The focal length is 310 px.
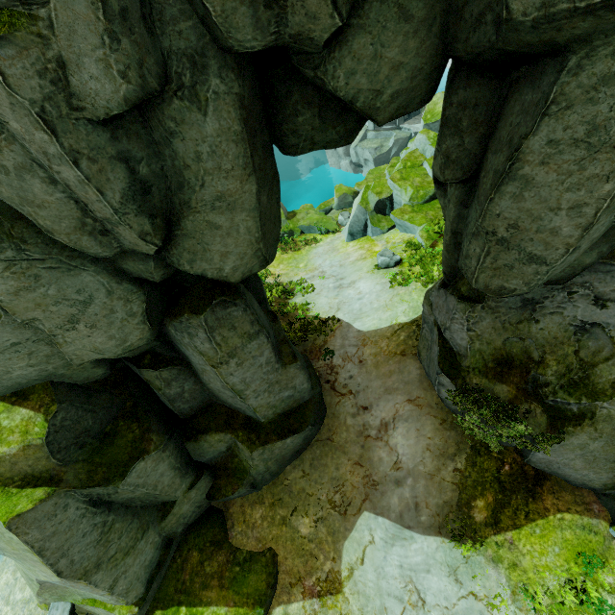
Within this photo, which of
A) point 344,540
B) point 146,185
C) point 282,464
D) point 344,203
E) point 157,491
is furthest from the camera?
point 344,203

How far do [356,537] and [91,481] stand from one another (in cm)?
756

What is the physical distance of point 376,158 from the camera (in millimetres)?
39625

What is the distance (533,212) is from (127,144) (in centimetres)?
555

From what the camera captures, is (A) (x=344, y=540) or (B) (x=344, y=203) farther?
(B) (x=344, y=203)

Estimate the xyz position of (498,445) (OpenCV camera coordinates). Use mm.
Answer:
(4924, 3559, 7938)

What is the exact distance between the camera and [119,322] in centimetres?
628

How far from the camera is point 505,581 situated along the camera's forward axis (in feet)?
26.8

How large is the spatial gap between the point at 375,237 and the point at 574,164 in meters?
16.4

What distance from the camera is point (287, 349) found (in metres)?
9.95

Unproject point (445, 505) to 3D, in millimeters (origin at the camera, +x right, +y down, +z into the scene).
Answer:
(4088, 5883, 9117)

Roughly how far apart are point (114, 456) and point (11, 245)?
19.5ft

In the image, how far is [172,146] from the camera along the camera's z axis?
4.32 meters

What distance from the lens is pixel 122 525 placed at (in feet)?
27.9

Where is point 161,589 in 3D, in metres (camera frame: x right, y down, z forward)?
(-4.41, 8.54, 9.31)

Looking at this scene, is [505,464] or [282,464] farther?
[282,464]

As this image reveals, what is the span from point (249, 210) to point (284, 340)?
519 centimetres

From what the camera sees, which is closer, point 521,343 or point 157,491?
point 521,343

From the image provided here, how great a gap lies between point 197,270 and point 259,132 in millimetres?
2775

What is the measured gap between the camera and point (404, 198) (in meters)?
18.2

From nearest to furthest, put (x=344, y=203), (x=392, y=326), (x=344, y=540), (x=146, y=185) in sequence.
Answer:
1. (x=146, y=185)
2. (x=344, y=540)
3. (x=392, y=326)
4. (x=344, y=203)

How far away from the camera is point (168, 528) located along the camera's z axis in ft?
31.8

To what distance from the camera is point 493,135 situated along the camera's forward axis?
4.60 m
